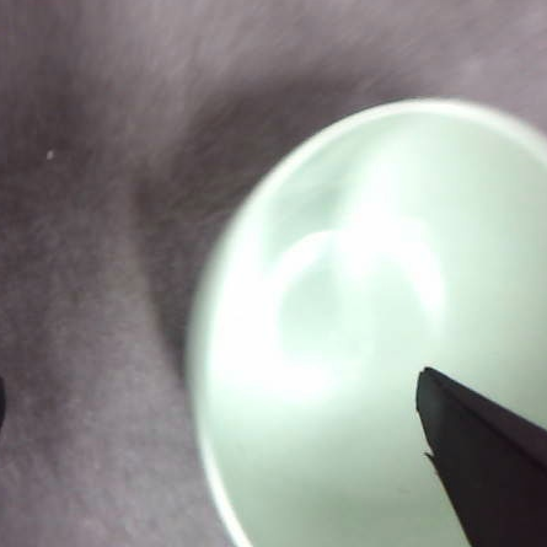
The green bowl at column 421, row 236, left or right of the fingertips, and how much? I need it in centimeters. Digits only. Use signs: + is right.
+7.2

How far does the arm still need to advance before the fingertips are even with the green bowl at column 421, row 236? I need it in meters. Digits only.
0.081

